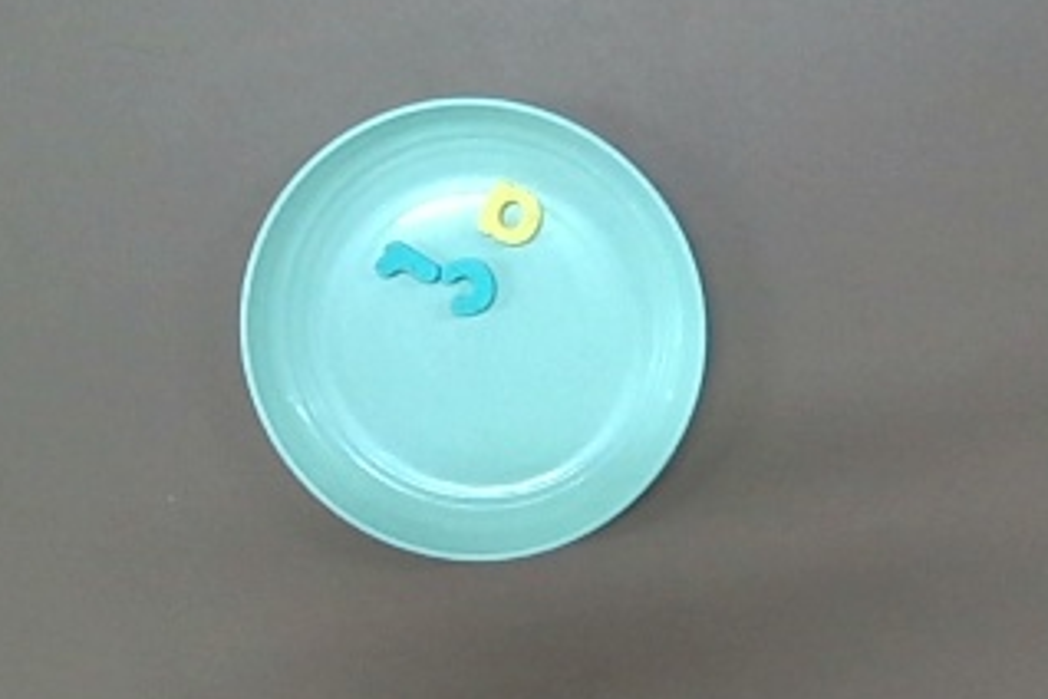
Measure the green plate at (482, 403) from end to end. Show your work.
Real size ≈ 19.7 cm
Edge pixels: (242, 329), (703, 329)
Apparent size = 703 − 242 = 461 px
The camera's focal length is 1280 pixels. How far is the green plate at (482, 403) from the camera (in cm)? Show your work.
Depth = focal length × real size / apparent size = 1280 × 19.7 / 461 = 54.7 cm
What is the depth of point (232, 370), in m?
0.572
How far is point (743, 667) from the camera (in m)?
0.594
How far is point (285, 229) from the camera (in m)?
0.540
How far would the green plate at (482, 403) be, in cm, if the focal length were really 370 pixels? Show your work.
Depth = focal length × real size / apparent size = 370 × 19.7 / 461 = 15.8 cm
